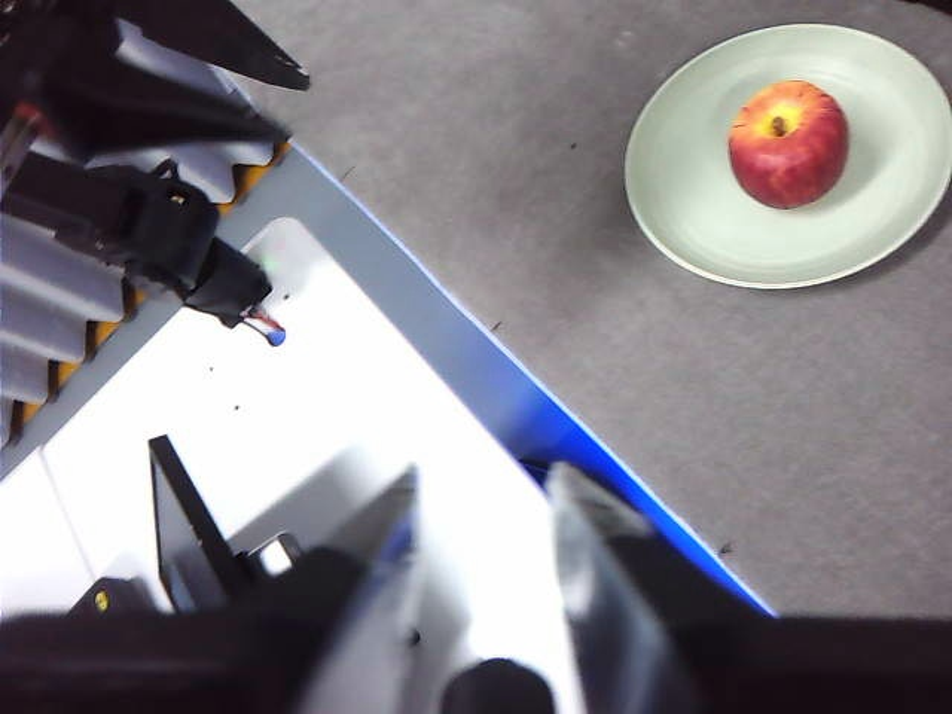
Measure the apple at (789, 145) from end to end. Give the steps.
Real size ≈ 7.5 cm
Opposite edges: (789, 81), (789, 207)
Apparent size = 207 - 81 = 126 px
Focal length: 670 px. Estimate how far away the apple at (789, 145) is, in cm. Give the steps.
Distance = focal length * real size / apparent size = 670 * 7.5 / 126 = 39.9 cm
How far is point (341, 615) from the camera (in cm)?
8.3
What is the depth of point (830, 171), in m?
0.404
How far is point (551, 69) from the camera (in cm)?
56.3
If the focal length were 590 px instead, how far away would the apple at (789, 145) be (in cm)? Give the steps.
Distance = focal length * real size / apparent size = 590 * 7.5 / 126 = 35.1 cm
